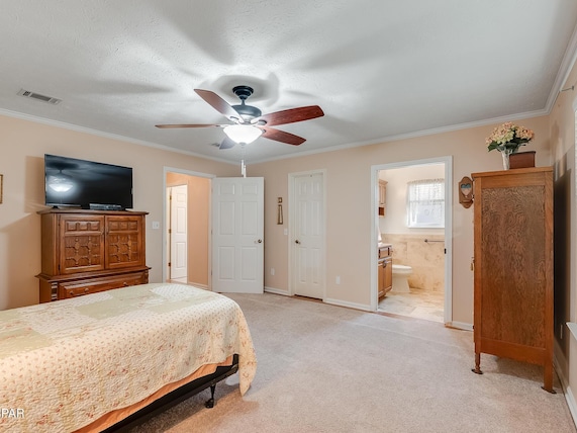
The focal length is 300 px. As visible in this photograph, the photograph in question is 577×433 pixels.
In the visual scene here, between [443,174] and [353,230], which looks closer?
[353,230]

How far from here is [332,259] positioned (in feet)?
15.6

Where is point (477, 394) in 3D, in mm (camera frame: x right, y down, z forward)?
(1399, 1320, 2298)

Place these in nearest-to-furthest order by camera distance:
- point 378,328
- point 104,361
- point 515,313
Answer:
point 104,361 < point 515,313 < point 378,328

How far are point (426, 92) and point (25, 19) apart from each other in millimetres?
3001

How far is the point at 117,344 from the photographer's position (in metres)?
1.49

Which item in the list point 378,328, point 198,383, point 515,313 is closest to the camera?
point 198,383

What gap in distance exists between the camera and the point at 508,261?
8.40 feet

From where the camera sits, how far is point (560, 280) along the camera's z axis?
2.63m

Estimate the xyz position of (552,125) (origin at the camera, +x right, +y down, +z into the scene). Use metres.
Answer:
(2.59, -0.89, 3.08)

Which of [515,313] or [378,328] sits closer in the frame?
[515,313]

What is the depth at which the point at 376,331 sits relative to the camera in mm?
3574

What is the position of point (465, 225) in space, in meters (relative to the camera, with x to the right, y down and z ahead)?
(2.10, 0.10, 3.69)

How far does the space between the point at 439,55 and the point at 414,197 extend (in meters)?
4.13

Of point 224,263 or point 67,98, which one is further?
point 224,263

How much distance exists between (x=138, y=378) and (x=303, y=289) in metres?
3.77

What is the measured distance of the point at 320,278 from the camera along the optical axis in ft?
16.4

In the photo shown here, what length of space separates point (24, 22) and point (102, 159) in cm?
230

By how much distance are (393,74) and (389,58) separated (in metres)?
0.26

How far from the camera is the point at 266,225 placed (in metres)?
5.55

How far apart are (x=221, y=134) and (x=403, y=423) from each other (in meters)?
3.51

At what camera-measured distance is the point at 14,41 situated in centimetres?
189

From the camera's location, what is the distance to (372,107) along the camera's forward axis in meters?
3.11
